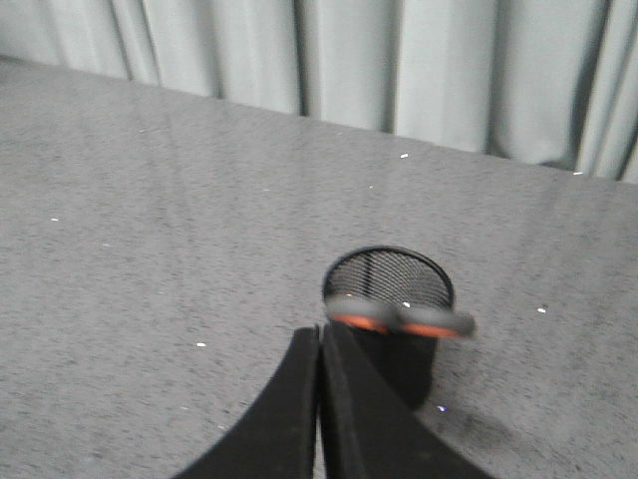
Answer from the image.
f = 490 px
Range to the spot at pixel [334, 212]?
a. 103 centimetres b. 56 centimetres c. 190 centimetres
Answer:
b
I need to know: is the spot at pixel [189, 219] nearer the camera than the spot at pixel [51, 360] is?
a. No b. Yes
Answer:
a
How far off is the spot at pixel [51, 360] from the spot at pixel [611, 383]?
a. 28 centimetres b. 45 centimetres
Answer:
b
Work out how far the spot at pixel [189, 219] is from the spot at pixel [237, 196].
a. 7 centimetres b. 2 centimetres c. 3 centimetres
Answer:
a
